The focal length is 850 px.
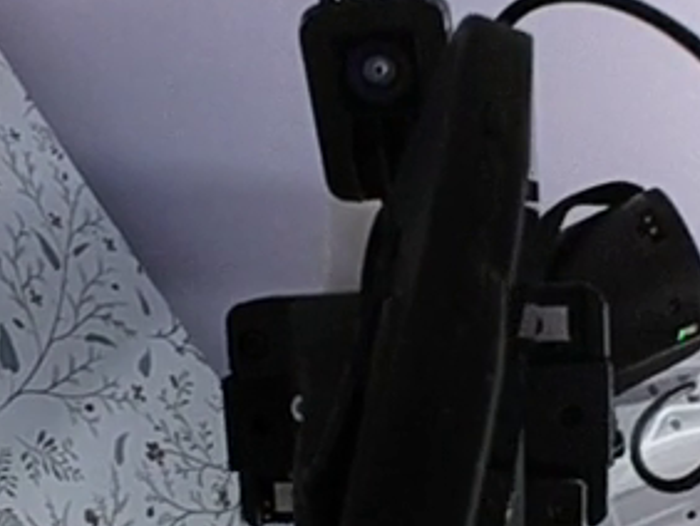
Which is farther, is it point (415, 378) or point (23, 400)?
point (23, 400)

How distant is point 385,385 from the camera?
8.8 centimetres

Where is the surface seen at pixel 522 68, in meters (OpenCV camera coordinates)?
(0.024, -0.027, 0.114)

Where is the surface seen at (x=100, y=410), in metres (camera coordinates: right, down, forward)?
(-0.161, 0.094, 0.524)

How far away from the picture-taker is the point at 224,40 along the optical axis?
2.163 ft

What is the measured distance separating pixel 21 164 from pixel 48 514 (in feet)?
0.89

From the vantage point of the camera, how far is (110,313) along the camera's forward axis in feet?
1.95

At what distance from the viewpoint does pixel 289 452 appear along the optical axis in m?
0.23

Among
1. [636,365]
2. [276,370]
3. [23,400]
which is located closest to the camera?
[276,370]

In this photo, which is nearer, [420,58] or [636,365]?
[420,58]

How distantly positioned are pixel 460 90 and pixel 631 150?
58.0cm

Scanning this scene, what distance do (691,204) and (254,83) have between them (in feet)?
1.20

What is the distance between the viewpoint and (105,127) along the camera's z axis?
0.69 meters

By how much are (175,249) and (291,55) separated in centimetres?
18.9

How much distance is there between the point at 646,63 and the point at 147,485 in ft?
1.59

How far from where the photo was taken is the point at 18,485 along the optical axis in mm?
422

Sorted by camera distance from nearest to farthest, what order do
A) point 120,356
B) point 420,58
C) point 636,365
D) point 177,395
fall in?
point 420,58
point 636,365
point 120,356
point 177,395

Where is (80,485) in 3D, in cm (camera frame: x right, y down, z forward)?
(-15.8, 12.9, 46.8)

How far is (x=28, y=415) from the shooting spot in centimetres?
45.7

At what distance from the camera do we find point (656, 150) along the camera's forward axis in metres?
0.64

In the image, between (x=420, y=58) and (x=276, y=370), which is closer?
(x=420, y=58)

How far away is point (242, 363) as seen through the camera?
0.22m

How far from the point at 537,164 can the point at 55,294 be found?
37.6cm
